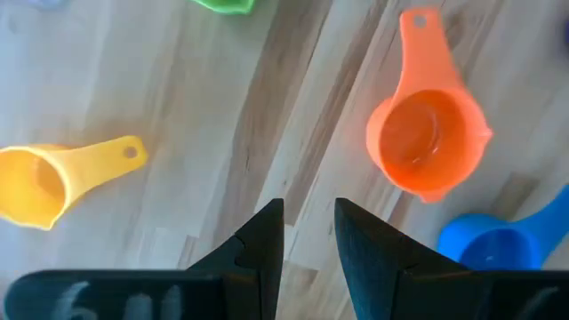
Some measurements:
To grab the handle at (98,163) from the side while staying clear of the light blue cup at (489,244), approach from its left or right side, camera's view? left
Would a robot be mistaken if it reported that the handle appears left of the light blue cup at (489,244) in the camera image? no
